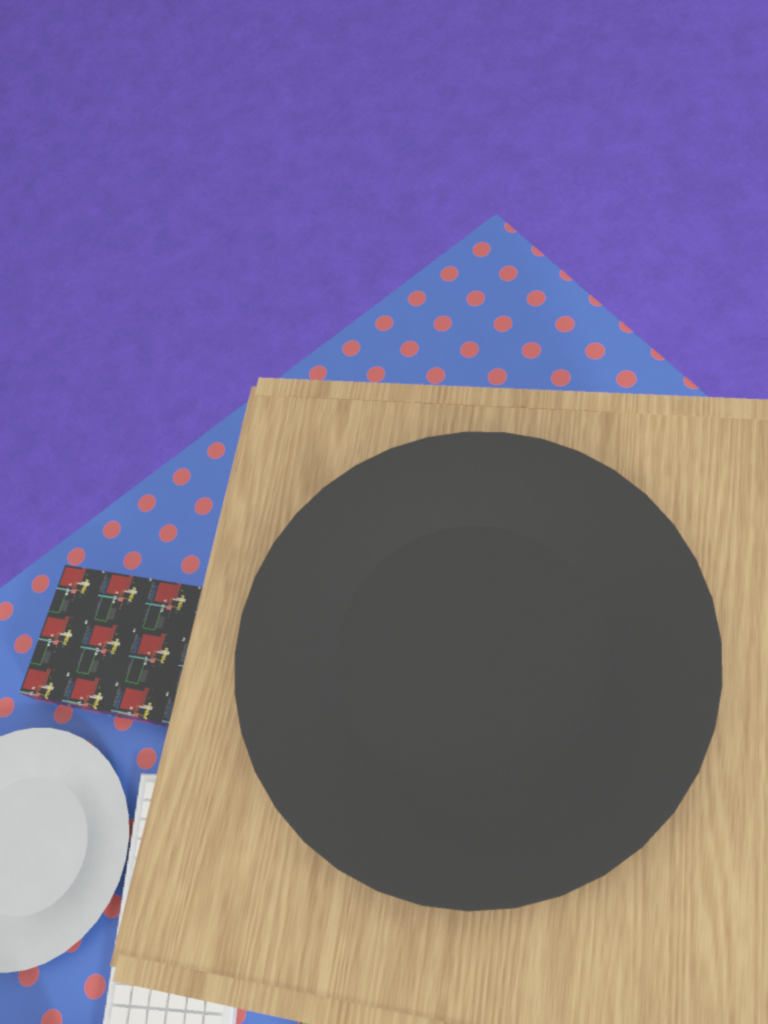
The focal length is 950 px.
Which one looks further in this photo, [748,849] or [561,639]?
[561,639]

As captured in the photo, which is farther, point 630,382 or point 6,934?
point 630,382

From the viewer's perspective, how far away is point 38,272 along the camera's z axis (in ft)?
8.312

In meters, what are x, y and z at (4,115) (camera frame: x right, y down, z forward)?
(-1.127, -1.178, 2.811)

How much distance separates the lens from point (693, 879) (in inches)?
17.56

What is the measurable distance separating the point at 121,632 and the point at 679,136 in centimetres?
191.8

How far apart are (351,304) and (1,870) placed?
5.242 ft

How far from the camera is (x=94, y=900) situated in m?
0.957

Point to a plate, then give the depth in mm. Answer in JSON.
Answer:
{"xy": [478, 671], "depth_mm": 501}

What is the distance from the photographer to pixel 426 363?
1.147 metres

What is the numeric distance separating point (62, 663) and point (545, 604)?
704mm

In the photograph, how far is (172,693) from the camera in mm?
1005

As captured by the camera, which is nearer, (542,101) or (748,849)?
(748,849)

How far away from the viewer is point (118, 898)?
0.966 m

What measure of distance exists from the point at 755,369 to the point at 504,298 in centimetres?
107.1

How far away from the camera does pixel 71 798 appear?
3.325ft

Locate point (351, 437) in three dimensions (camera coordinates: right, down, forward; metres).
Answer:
(-0.020, -0.045, 0.577)

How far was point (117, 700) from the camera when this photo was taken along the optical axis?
39.92 inches
